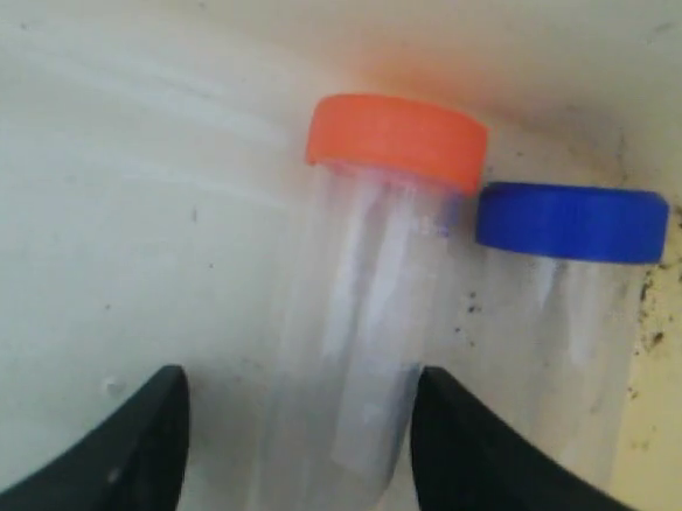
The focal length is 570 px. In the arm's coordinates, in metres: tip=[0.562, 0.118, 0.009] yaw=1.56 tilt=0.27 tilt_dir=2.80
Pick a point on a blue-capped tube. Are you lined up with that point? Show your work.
Blue-capped tube: pixel (571, 316)
Spot straight below the gripper: (303, 407)
Gap right in the image ≈ 0.056 m
Gap up in the image ≈ 0.020 m
Image right, in the arm's axes = (cos(yaw), sin(yaw)) = (cos(1.56), sin(1.56)) = (0.011, 1.000)
Image up, in the arm's axes = (-sin(yaw), cos(yaw)) = (-1.000, 0.011)
Move = gap right × image right + gap up × image up = 0.056 × (0.011, 1.000) + 0.020 × (-1.000, 0.011) = (-0.019, 0.056) m
New position = tip + move = (0.562, 0.118) + (-0.019, 0.056) = (0.543, 0.174) m
Length of the move = √((-0.019)² + 0.056²) = 0.059 m
Lined up (within 0.02 m)? 0.059 ≥ 0.02, so no
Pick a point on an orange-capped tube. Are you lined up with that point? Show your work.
Orange-capped tube: pixel (367, 338)
Spot straight below the gripper: (303, 407)
Gap right in the image ≈ 0.012 m
Gap up in the image ≈ 0.015 m
Image right, in the arm's axes = (cos(yaw), sin(yaw)) = (cos(1.56), sin(1.56)) = (0.011, 1.000)
Image up, in the arm's axes = (-sin(yaw), cos(yaw)) = (-1.000, 0.011)
Move = gap right × image right + gap up × image up = 0.012 × (0.011, 1.000) + 0.015 × (-1.000, 0.011) = (-0.015, 0.012) m
New position = tip + move = (0.562, 0.118) + (-0.015, 0.012) = (0.547, 0.130) m
Length of the move = √((-0.015)² + 0.012²) = 0.019 m
Lined up (within 0.02 m)? 0.019 < 0.02, so yes
